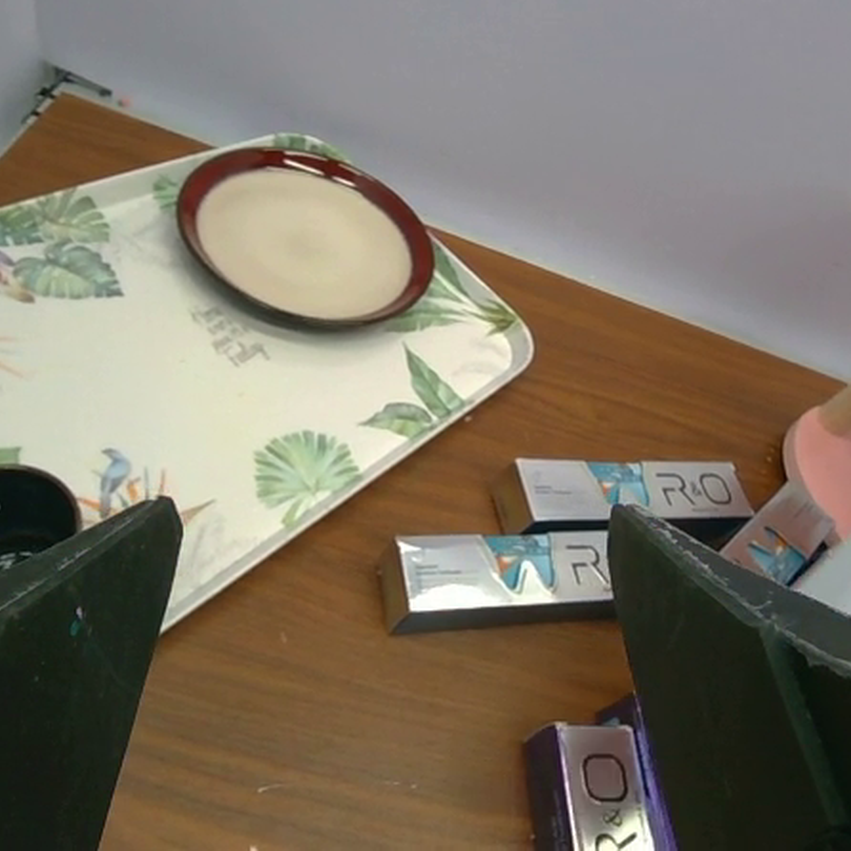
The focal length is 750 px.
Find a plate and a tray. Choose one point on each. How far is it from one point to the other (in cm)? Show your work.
Plate: pixel (311, 241), depth: about 59.2 cm
Tray: pixel (52, 334), depth: about 47.1 cm
Offset in the image plane: about 16.9 cm
Depth offset = 59.2 - 47.1 = 12.1 cm
Total distance = sqrt(offset in the image plane^2 + depth offset^2) = sqrt(16.9^2 + 12.1^2) = 20.8 cm
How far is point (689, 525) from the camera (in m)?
0.53
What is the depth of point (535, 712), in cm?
43.8
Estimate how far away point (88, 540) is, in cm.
11.6
